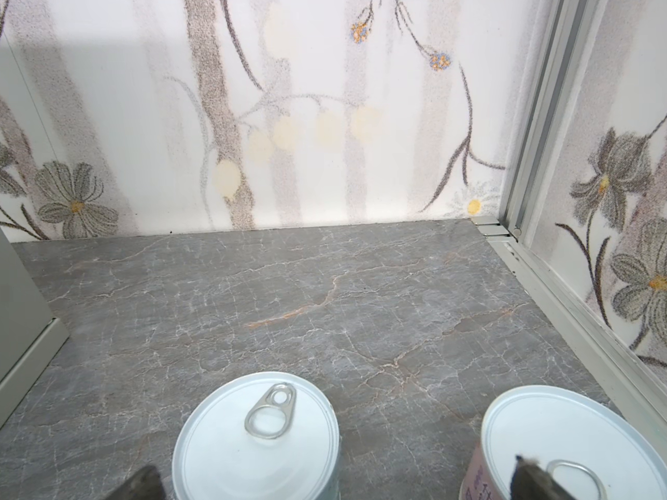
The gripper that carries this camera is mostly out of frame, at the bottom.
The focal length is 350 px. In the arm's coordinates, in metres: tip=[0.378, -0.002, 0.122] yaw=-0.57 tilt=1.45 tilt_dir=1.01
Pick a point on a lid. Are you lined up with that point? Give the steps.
Lid: pixel (547, 424)
Spot straight below the gripper: below the image
Error right in the image ~ 0.099 m
Error up in the image ~ 0.055 m
Image right, in the arm's axes = (cos(yaw), sin(yaw)) = (cos(-0.57), sin(-0.57)) = (0.842, -0.540)
Image up, in the arm's axes = (-sin(yaw), cos(yaw)) = (0.540, 0.842)
Move = error right * image right + error up * image up = 0.099 * (0.842, -0.540) + 0.055 * (0.540, 0.842) = (0.113, -0.007) m
Goal = tip + move = (0.378, -0.002) + (0.113, -0.007) = (0.491, -0.009) m
Length of the move = sqrt(0.113**2 + (-0.007)**2) = 0.113 m
Lined up (within 0.02 m)? 0.113 >= 0.02, so no
